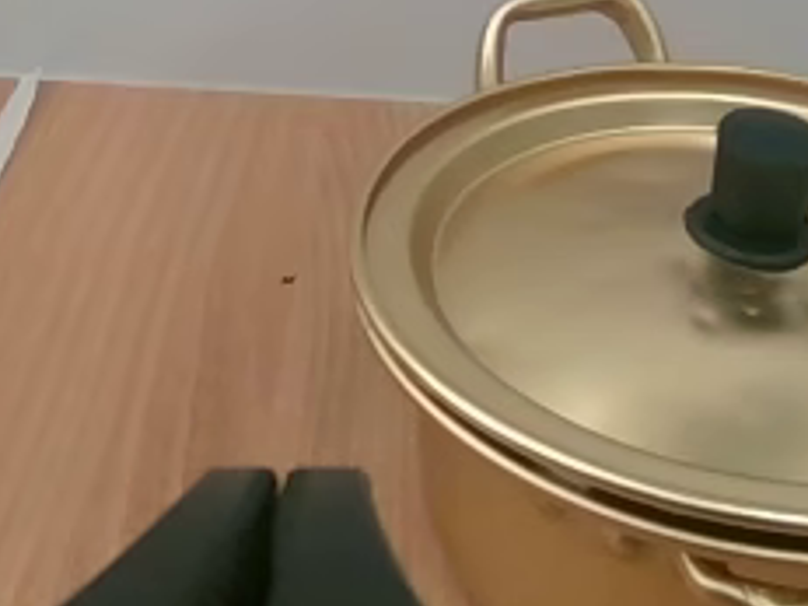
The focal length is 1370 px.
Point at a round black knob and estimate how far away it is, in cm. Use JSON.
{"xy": [767, 176], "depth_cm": 26.8}
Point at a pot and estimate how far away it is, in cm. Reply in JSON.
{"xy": [781, 369], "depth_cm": 25.1}
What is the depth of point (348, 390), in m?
0.356
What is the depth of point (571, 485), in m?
0.228
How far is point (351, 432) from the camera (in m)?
0.342
